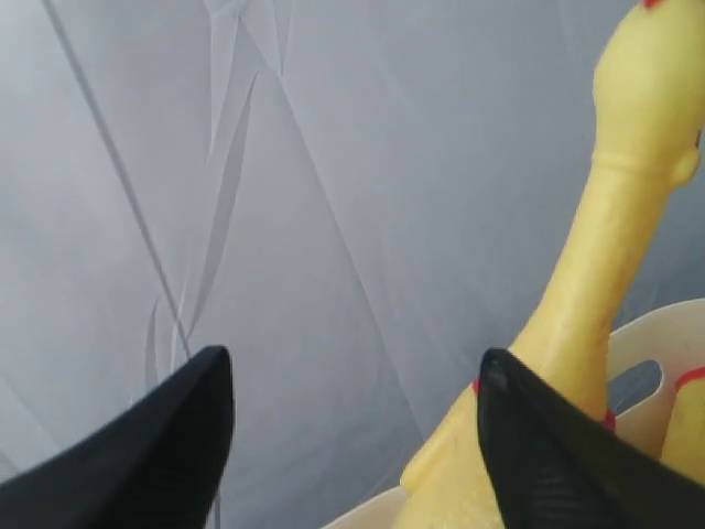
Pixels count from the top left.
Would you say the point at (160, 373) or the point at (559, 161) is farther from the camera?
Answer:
the point at (559, 161)
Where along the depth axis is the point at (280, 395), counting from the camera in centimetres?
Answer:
~42 centimeters
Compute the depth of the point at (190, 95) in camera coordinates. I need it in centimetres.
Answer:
~34 centimeters
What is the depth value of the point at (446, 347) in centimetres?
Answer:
~48 centimeters
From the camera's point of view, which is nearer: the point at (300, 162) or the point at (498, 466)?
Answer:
the point at (498, 466)
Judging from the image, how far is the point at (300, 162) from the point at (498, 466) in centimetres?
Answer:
~31 centimeters
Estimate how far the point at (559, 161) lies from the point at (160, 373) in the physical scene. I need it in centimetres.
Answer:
~37 centimeters
